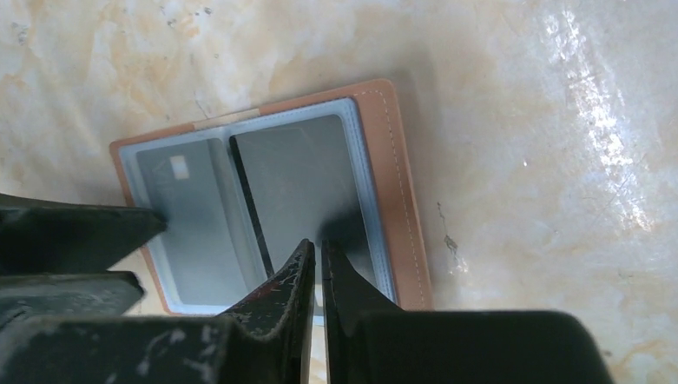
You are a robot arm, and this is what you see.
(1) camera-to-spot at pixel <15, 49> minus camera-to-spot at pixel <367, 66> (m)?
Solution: About 0.058 meters
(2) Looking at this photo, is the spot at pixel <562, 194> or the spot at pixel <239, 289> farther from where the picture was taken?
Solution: The spot at pixel <239, 289>
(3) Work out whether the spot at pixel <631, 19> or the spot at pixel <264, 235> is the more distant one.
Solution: The spot at pixel <264, 235>
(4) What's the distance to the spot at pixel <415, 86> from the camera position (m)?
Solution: About 0.141 meters
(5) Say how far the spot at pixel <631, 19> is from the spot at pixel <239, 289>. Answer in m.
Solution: About 0.187 meters
